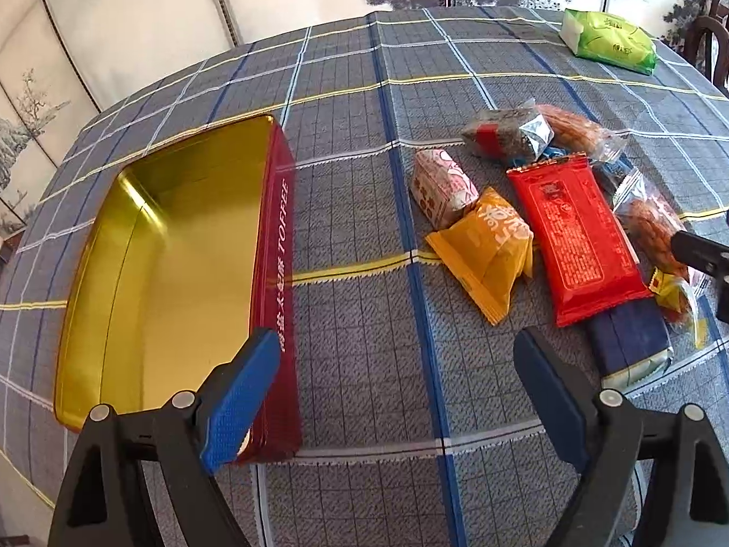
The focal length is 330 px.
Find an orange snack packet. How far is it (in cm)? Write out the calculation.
Position in the image: (484, 250)
Edge pixels: (459, 281), (528, 226)
Size in the image = √((528 − 459)² + (281 − 226)²) = 88 px
True size ≈ 5.0 cm
Distance = focal length × true size / size in the image = 330 × 5.0 / 88 = 18.8 cm
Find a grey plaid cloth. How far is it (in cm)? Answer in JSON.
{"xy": [427, 463], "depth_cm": 13.6}
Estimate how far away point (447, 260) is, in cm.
19.4
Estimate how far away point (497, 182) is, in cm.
23.6
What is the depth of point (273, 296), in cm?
16.3
